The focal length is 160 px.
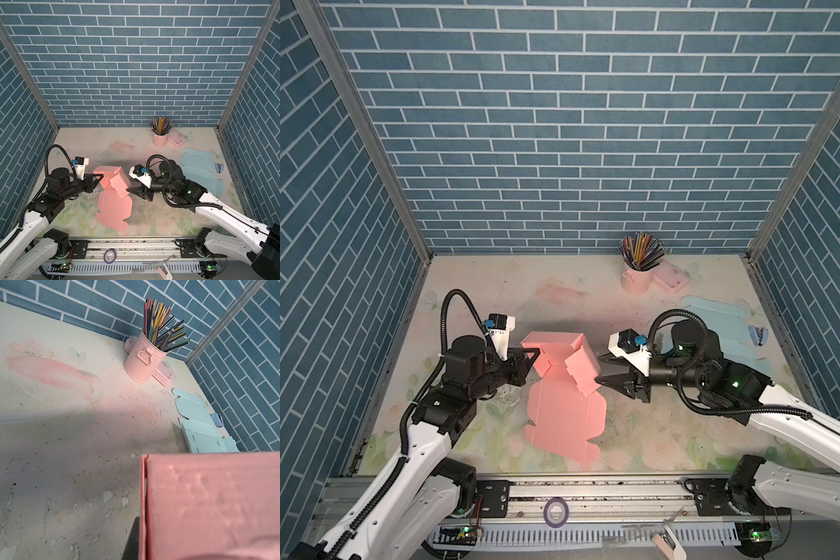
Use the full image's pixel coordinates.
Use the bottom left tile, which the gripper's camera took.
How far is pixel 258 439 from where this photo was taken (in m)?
0.675

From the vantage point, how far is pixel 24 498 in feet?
0.714

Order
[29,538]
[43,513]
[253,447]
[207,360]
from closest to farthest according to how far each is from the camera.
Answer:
1. [29,538]
2. [43,513]
3. [253,447]
4. [207,360]

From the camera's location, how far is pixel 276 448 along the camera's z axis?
62.8cm

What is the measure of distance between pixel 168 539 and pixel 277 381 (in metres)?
0.807

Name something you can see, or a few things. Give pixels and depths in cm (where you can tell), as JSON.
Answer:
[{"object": "pink box", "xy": [254, 498]}, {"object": "pencil cup", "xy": [142, 359], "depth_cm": 46.2}]

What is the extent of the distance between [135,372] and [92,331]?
0.187m

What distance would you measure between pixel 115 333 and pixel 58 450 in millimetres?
476

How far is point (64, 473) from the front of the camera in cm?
26.0

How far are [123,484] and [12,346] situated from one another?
1.139 feet

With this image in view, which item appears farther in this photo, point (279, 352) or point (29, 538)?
point (279, 352)

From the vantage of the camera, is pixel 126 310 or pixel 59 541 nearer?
pixel 59 541

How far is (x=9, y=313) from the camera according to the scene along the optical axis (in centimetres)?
38.5

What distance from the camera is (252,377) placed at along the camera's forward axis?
688mm

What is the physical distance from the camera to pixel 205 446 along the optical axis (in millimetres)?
536

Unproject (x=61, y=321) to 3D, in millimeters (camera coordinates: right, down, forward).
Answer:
(-218, -255, 469)

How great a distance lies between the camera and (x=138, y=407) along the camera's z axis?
452 millimetres

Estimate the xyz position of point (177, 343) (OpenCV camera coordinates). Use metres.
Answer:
(0.106, -0.197, 0.452)
